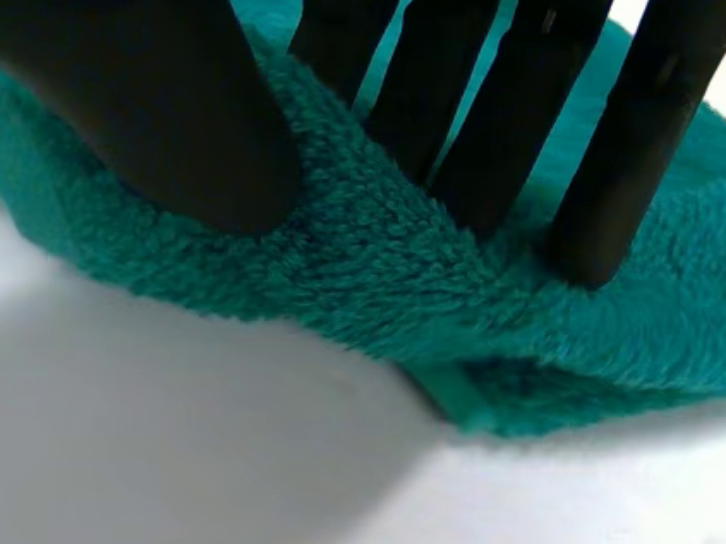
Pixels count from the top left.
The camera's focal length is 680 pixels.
**Next, the distance between the surface at <258, 330> and the surface at <634, 498>. In millimeters, please.**
90 mm.

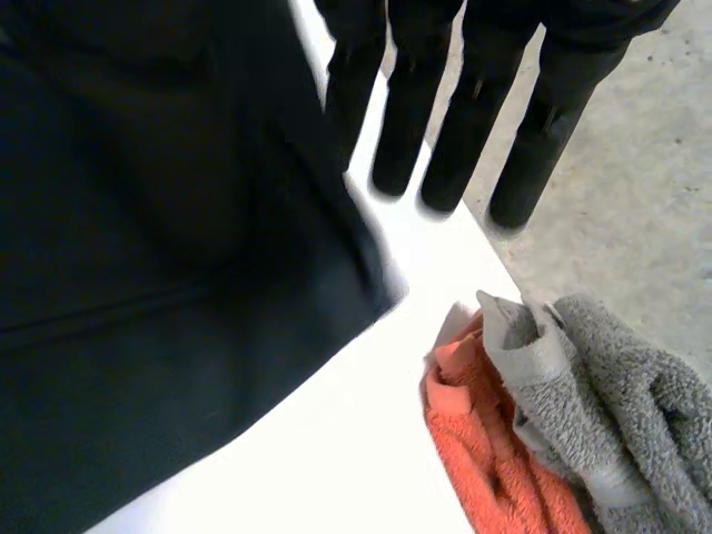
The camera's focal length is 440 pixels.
**Next, the distance between the surface at <274, 467> and the surface at <646, 147>. In millimeters, please.**
559 mm.

